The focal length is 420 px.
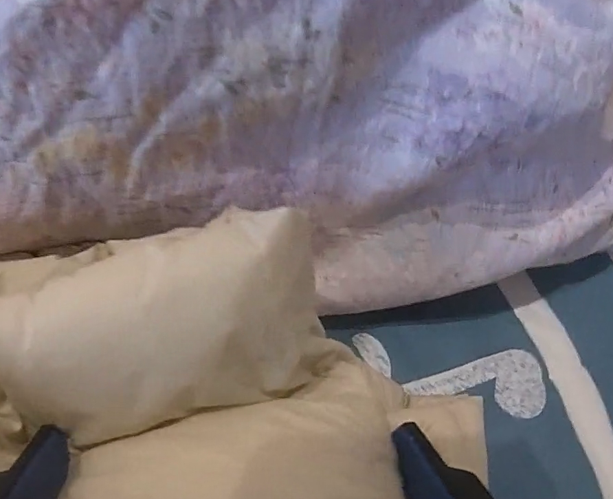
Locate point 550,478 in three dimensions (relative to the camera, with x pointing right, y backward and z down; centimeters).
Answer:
(9.5, -12.1, 7.7)

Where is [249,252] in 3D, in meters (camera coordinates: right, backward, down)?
(-0.013, -0.096, 0.001)

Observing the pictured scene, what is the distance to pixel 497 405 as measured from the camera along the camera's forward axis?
0.14 metres

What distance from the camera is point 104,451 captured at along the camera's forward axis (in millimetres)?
88

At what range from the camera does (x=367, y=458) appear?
97 millimetres

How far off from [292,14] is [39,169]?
78mm

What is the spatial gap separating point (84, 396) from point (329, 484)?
6.2 centimetres

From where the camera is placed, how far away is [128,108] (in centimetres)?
9.5

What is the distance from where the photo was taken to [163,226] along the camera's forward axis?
0.392 feet

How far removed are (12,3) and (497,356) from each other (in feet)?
0.66

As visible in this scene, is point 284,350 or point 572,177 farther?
point 572,177

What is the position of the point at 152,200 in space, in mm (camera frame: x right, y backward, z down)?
(-42, -113, -15)

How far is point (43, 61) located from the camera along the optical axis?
3.25 inches

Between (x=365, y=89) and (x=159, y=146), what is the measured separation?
56 millimetres

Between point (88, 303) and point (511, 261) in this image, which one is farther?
point (511, 261)

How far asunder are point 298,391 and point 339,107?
77 mm

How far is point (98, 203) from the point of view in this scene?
0.11 m

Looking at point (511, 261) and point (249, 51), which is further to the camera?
point (511, 261)

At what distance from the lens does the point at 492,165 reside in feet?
0.41

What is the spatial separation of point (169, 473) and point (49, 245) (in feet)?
0.27

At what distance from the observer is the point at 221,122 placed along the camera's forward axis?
0.10 metres
